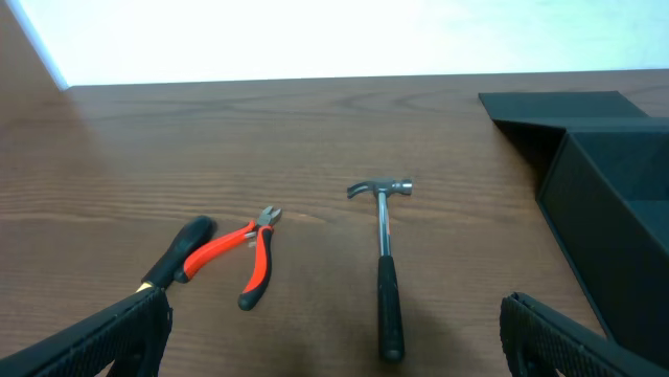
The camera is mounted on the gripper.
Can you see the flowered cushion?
No
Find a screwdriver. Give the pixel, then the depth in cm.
183,251, 29 cm
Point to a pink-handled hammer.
Not in view
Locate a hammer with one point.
386,263
